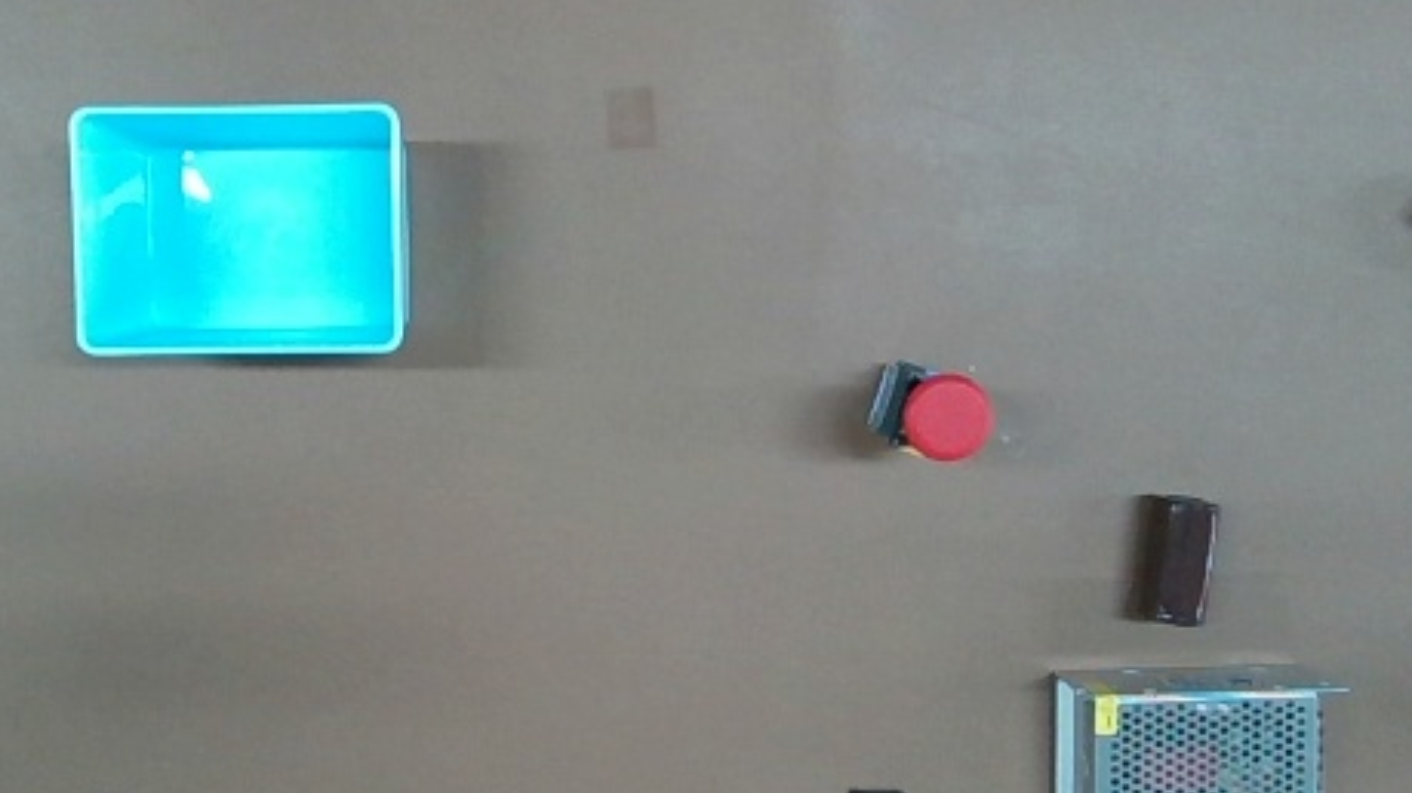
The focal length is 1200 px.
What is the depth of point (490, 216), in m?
0.591
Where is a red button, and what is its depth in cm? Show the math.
Pixel: (945, 419)
Endpoints: (902, 418), (992, 418)
Size in pixels = 992 - 902 = 90 px
Actual size ~ 4.0 cm
Depth = focal length * actual size / size in pixels = 1200 * 4.0 / 90 = 53.3 cm
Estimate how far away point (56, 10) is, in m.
0.584
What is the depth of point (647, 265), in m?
0.593
